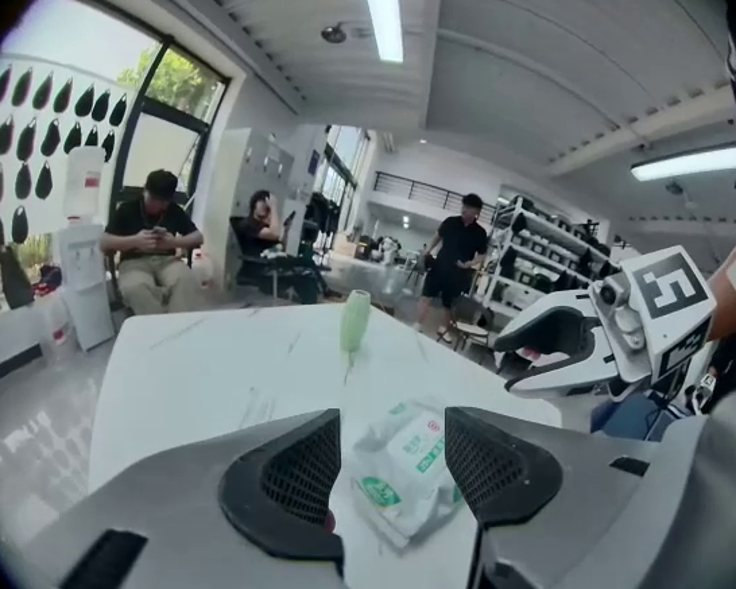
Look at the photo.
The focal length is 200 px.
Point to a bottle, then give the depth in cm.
(355, 321), 40.2 cm
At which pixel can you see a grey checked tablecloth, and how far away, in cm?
Not in view.
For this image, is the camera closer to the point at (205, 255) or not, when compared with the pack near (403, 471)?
No.
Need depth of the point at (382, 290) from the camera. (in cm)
334.5
